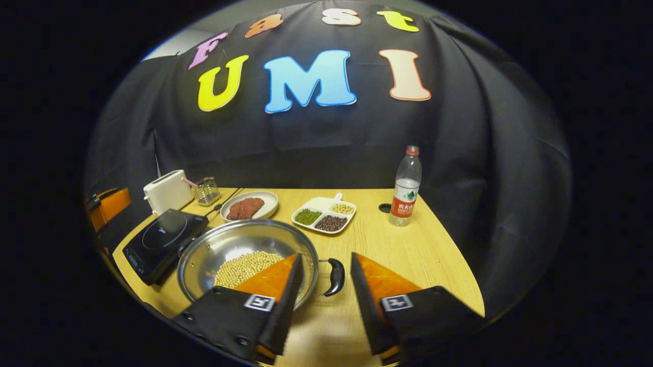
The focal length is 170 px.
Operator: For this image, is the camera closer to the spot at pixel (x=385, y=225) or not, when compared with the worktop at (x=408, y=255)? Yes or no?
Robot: No.
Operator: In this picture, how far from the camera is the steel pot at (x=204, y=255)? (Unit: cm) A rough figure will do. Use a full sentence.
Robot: Along the camera's viewing axis, the steel pot at (x=204, y=255) is 25 centimetres out.
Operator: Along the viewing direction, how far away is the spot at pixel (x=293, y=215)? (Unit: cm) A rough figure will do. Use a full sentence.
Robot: The range from the camera to the spot at pixel (x=293, y=215) is 46 centimetres.
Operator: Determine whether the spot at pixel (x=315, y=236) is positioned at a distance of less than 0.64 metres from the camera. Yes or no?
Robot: Yes.
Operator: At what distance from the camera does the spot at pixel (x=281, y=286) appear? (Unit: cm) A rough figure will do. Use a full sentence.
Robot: In this image, the depth of the spot at pixel (x=281, y=286) is roughly 8 centimetres.
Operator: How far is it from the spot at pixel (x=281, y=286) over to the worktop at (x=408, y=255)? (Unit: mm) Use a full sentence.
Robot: The Euclidean distance from the spot at pixel (x=281, y=286) to the worktop at (x=408, y=255) measures 314 millimetres.
